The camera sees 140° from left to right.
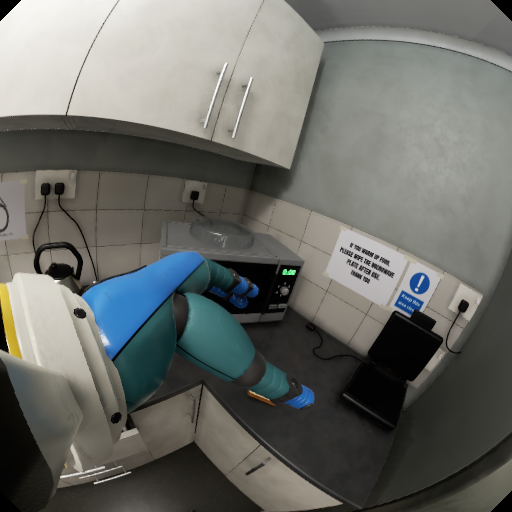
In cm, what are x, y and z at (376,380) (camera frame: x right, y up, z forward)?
(43.4, -44.8, 57.3)

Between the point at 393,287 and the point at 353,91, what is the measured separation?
2.832ft

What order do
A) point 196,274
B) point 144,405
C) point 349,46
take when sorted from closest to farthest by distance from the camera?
point 196,274
point 144,405
point 349,46

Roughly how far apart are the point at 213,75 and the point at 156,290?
2.063 feet

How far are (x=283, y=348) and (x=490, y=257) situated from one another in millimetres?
858

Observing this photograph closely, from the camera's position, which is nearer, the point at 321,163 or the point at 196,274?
the point at 196,274

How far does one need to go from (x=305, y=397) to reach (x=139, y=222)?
2.876ft

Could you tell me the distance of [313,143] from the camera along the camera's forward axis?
2.779 feet

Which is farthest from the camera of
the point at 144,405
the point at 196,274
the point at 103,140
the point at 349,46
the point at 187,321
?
the point at 349,46

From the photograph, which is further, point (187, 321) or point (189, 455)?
point (189, 455)

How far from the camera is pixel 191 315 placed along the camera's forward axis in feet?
0.258

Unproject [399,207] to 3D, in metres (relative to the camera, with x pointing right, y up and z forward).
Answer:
(0.534, 0.180, 0.637)

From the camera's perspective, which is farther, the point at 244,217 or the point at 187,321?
the point at 244,217

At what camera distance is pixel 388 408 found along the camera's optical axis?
451 mm

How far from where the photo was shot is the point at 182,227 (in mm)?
765

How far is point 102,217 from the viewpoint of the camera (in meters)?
0.648

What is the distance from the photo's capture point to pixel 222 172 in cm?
97.0

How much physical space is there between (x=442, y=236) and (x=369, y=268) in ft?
1.052

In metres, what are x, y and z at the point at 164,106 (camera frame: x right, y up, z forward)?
(-0.226, 0.370, 0.390)

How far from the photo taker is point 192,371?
529mm

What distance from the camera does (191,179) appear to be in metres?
0.867

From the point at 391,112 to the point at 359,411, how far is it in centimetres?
109.6

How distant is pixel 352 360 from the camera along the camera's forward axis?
2.370 feet
